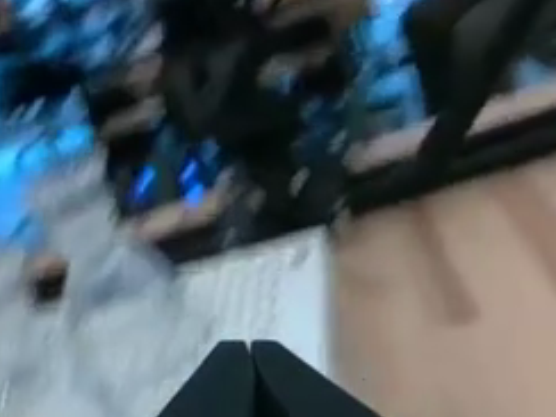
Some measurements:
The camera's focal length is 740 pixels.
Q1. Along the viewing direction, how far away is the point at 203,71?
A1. 53.7 cm.

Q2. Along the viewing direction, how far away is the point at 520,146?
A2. 74.5 cm.

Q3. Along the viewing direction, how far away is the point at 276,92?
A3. 56.3 cm.

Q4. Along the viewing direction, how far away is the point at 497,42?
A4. 69.3 cm.

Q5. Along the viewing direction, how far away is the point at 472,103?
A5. 71.8 cm.

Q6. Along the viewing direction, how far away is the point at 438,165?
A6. 75.0 cm.

